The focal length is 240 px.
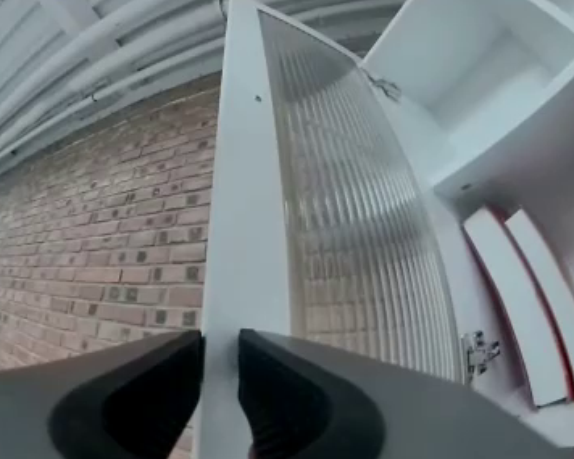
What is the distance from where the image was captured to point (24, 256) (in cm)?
74.9

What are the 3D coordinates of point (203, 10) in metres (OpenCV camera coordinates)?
(-0.285, -0.896, 0.729)

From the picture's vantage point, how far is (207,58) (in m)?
0.984

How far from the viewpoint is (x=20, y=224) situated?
0.861 meters

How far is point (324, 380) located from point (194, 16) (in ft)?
3.908

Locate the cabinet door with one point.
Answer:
[326,200]

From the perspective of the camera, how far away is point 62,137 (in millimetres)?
1144

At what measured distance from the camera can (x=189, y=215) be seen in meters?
0.693

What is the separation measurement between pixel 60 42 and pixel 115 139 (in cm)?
89.9

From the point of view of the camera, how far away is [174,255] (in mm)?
643

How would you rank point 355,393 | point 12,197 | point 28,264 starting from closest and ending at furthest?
point 355,393 < point 28,264 < point 12,197

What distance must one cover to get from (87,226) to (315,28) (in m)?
1.322

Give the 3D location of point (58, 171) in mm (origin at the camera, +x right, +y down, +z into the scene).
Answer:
(-1279, -320, 970)

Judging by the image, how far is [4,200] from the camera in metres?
1.032

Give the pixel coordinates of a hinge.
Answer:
[484,353]

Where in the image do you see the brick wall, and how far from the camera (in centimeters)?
[108,232], 71.8 centimeters

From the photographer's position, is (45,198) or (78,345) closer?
(78,345)

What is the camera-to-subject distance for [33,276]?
694 millimetres

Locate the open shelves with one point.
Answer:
(542, 73)

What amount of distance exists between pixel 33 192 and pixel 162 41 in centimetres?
119.9

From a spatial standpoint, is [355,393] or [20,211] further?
[20,211]
